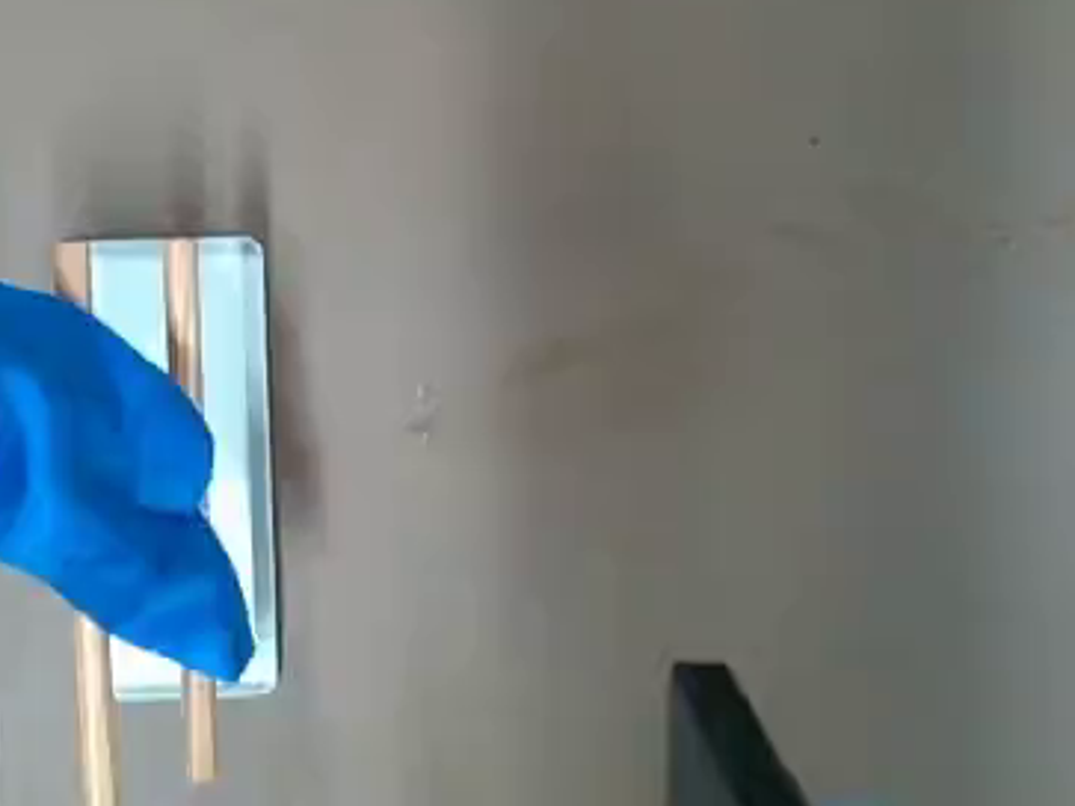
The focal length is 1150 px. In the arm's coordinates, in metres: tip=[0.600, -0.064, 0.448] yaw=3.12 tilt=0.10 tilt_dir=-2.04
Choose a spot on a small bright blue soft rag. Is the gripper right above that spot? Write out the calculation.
Small bright blue soft rag: pixel (69, 475)
Spot straight below the gripper: (360, 372)
Gap right in the image ≈ -0.107 m
Gap up in the image ≈ -0.020 m
Image right, in the arm's axes = (cos(yaw), sin(yaw)) = (cos(3.12), sin(3.12)) = (-1.000, 0.022)
Image up, in the arm's axes = (-sin(yaw), cos(yaw)) = (-0.022, -1.000)
Move = gap right × image right + gap up × image up = -0.107 × (-1.000, 0.022) + (-0.020) × (-0.022, -1.000) = (0.107, 0.018) m
Target = tip + move = (0.600, -0.064) + (0.107, 0.018) = (0.707, -0.046) m
Distance to move = √(0.107² + 0.018²) = 0.109 m
Lined up (within 0.02 m)? 0.109 ≥ 0.02, so no
